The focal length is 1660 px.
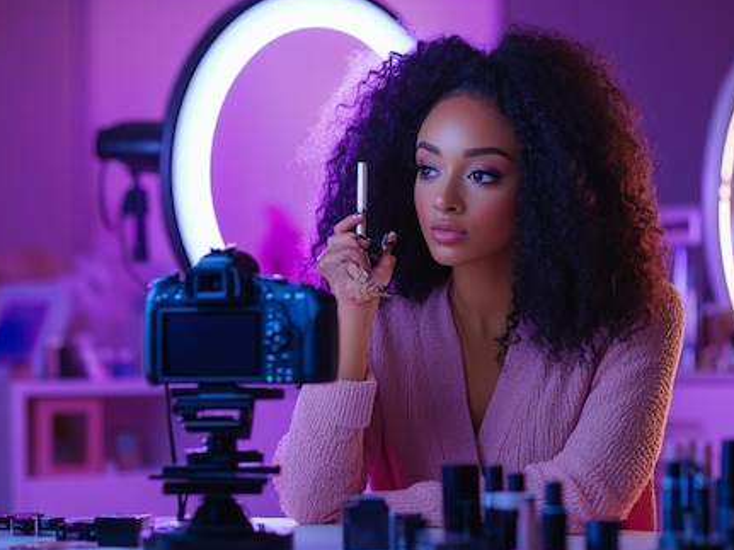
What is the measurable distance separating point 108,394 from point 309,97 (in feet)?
5.81

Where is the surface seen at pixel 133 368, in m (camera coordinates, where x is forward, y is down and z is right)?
(4.12, 0.23, -0.58)

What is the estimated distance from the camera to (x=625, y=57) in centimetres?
449

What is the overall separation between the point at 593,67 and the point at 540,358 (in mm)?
382

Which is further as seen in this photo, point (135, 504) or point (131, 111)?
point (131, 111)

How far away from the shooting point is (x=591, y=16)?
4490 millimetres

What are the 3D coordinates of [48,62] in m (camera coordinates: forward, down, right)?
(5.32, -0.68, -1.01)

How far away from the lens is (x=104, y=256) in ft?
16.6

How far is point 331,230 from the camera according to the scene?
221 centimetres

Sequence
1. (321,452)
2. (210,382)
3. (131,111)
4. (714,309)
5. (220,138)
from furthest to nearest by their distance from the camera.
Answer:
(131,111) → (714,309) → (220,138) → (321,452) → (210,382)

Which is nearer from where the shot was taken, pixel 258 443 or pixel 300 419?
pixel 300 419

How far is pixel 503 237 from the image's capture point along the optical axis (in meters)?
2.05

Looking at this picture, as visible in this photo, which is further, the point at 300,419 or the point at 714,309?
the point at 714,309

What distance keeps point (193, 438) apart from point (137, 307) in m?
1.22

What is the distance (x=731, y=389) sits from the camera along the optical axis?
137 inches

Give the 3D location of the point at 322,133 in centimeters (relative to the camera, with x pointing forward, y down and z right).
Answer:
(229, -20, -6)

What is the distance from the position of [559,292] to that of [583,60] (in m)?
0.31

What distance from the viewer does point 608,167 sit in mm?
2055

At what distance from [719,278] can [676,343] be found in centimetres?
188

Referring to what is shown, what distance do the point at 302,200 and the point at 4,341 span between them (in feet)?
6.75

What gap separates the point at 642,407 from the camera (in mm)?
1922

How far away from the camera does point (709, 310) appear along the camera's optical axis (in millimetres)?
3808

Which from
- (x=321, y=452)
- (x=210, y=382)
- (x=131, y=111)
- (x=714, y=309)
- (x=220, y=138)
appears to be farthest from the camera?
(x=131, y=111)
